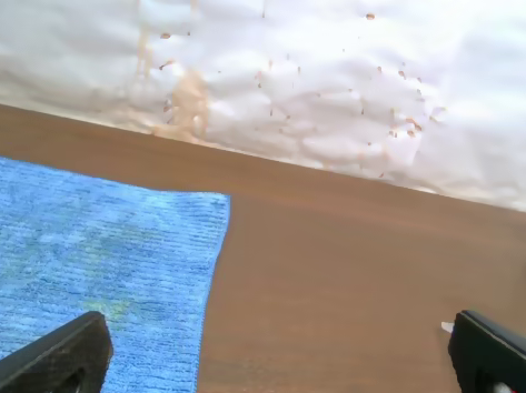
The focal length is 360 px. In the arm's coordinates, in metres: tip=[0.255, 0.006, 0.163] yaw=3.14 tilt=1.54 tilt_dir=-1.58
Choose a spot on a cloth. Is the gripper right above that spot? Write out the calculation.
Cloth: pixel (46, 266)
Spot straight below the gripper: below the image
Error right in the image ≈ -0.174 m
Error up in the image ≈ 0.166 m
Image right, in the arm's axes = (cos(yaw), sin(yaw)) = (cos(3.14), sin(3.14)) = (-1.000, 0.002)
Image up, in the arm's axes = (-sin(yaw), cos(yaw)) = (-0.002, -1.000)
Move = error right × image right + error up × image up = -0.174 × (-1.000, 0.002) + 0.166 × (-0.002, -1.000) = (0.174, -0.166) m
Goal = tip + move = (0.255, 0.006) + (0.174, -0.166) = (0.429, -0.160) m
Distance to move = √(0.174² + (-0.166)²) = 0.240 m
Lined up (within 0.02 m)? 0.240 ≥ 0.02, so no
